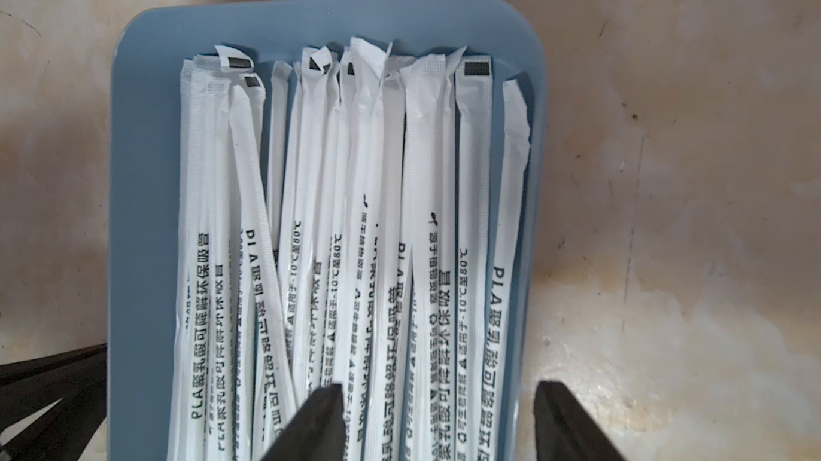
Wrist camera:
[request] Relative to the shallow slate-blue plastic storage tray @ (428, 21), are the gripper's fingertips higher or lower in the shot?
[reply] In the shot, the gripper's fingertips appear lower than the shallow slate-blue plastic storage tray @ (428, 21).
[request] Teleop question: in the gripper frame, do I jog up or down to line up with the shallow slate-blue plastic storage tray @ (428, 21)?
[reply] The gripper should go up.
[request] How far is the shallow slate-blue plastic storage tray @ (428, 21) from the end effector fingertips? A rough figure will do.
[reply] Distance is 12 centimeters.
